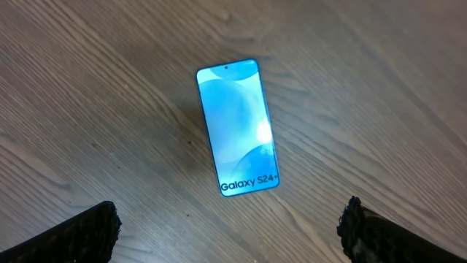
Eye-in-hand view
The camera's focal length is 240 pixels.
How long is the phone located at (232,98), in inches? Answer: My estimate is 6.1 in.
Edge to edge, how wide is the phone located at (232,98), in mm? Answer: Roughly 74 mm.
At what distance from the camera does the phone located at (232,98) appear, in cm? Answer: The camera is 27.6 cm from the phone located at (232,98).
